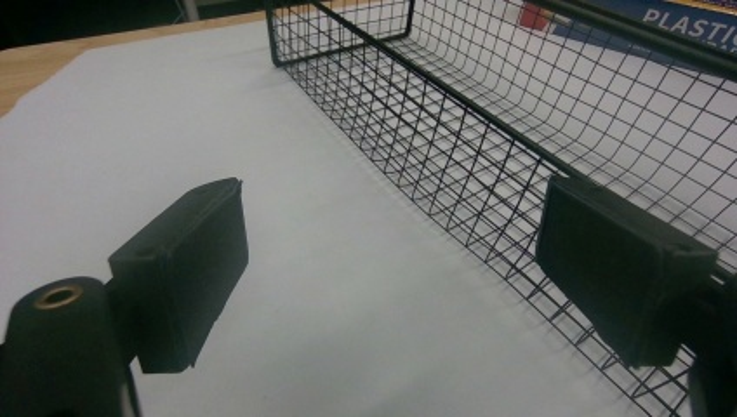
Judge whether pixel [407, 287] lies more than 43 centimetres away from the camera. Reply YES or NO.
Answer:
NO
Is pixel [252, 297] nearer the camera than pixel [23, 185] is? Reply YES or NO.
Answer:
YES
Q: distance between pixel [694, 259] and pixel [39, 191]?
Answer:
Around 28.2 centimetres, point to point.
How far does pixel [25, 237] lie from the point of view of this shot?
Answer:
It's 18.9 centimetres away.
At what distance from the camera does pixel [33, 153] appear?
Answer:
Approximately 23.3 centimetres.
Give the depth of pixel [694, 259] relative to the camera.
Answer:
The camera is 6.3 centimetres from pixel [694, 259].
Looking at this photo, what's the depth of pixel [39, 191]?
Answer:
21.0 centimetres.
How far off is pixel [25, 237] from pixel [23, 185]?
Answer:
About 4.4 centimetres.
